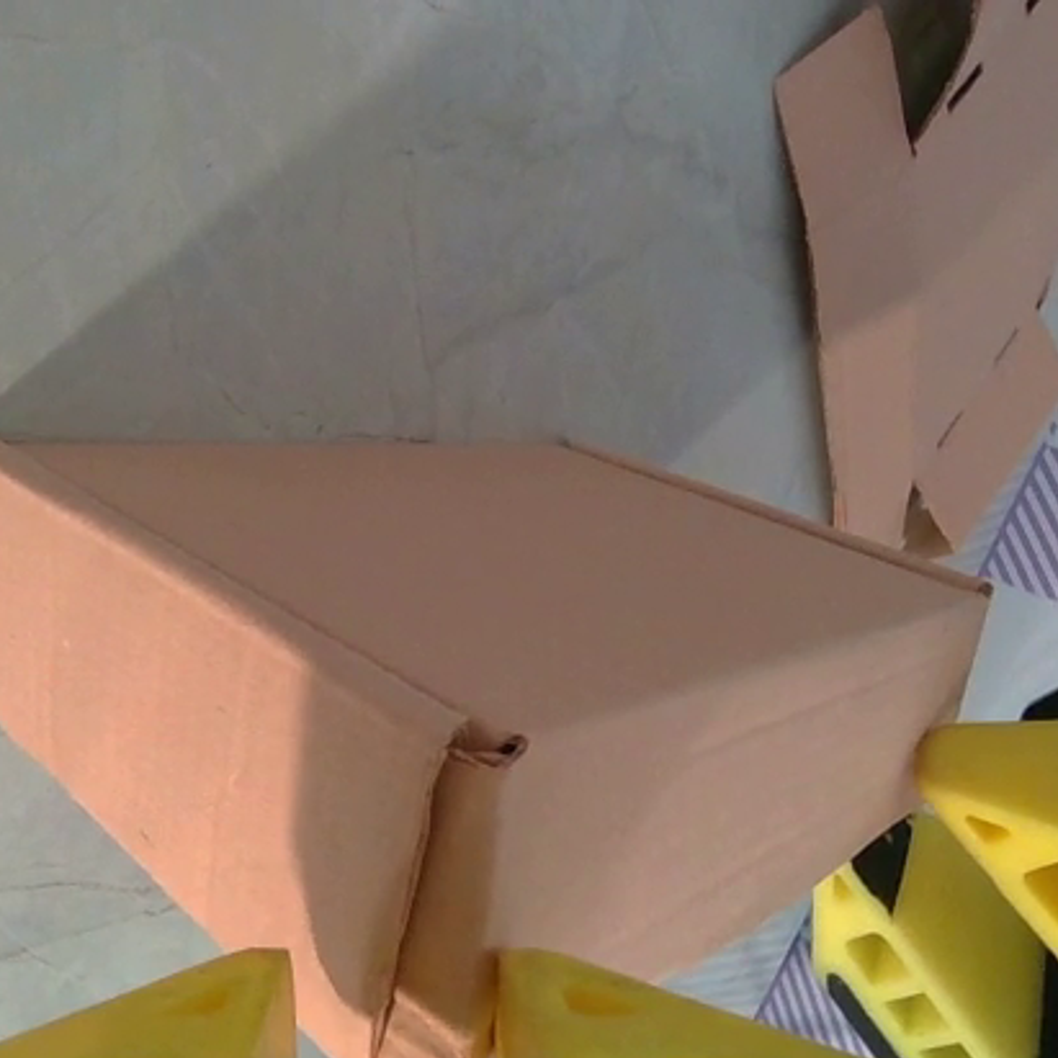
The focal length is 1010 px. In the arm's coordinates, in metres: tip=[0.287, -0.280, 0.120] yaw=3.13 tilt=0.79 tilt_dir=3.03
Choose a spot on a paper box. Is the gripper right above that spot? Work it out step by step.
Paper box: at (413, 709)
Going straight down, the gripper lands at: (342, 962)
Error right in the image ≈ 0.009 m
Error up in the image ≈ 0.026 m
Image right, in the arm's axes = (cos(yaw), sin(yaw)) = (cos(3.13), sin(3.13)) = (-1.000, 0.012)
Image up, in the arm's axes = (-sin(yaw), cos(yaw)) = (-0.012, -1.000)
Move = error right · image right + error up · image up = 0.009 · (-1.000, 0.012) + 0.026 · (-0.012, -1.000) = (-0.009, -0.026) m
Target = tip + move = (0.287, -0.280) + (-0.009, -0.026) = (0.278, -0.306) m
Length of the move = √((-0.009)² + (-0.026)²) = 0.028 m
Lined up (within 0.02 m)? 0.028 ≥ 0.02, so no
